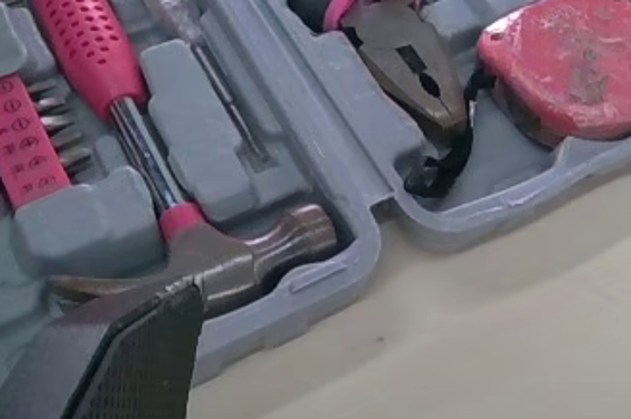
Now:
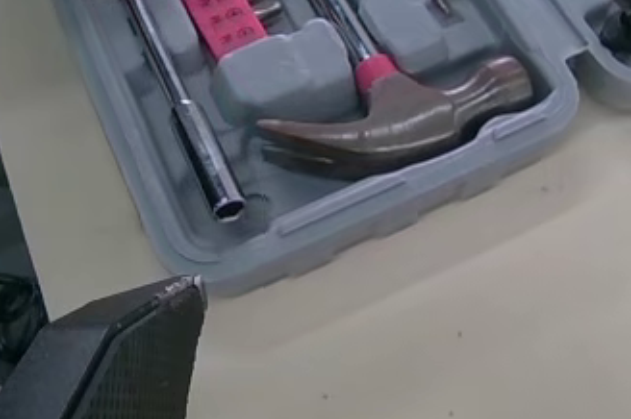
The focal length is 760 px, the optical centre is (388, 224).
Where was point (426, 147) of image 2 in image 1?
[224, 299]
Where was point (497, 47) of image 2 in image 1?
[308, 192]
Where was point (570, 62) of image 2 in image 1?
[375, 209]
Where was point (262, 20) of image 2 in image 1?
[68, 167]
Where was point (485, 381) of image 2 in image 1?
out of view
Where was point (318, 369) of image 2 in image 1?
out of view
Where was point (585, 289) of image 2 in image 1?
out of view
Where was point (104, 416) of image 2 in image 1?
on the gripper
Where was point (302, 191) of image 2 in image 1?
hidden
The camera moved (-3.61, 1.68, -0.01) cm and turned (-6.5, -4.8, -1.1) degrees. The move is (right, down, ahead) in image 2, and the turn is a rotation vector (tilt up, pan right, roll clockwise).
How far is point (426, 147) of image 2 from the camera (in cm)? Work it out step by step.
In image 1: (224, 299)
Lens distortion: small
With the camera's turn undone = (224, 299) rotated by (6.5, 4.8, 1.1) degrees = (290, 210)
Parallax in x = 290 - 426 = -136 px
Pixels from centre = 290 - 388 = -98 px
Depth = (focal length × move right - pixels from centre × move ahead) / parallax = (760 × (-3.61) - (-98) × (-0.01)) / (-136) = (-2743.6 - 0.98) / (-136) = -2744.58 / (-136) = 20.2 cm
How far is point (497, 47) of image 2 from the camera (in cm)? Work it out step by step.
In image 1: (308, 192)
Lens distortion: small
With the camera's turn undone = (308, 192) rotated by (6.5, 4.8, 1.1) degrees = (373, 104)
Parallax in x = 373 - 497 = -124 px
Pixels from centre = 373 - 388 = -15 px
Depth = (focal length × move right - pixels from centre × move ahead) / parallax = (760 × (-3.61) - (-15) × (-0.01)) / (-124) = (-2743.6 - 0.15) / (-124) = -2743.75 / (-124) = 22.1 cm
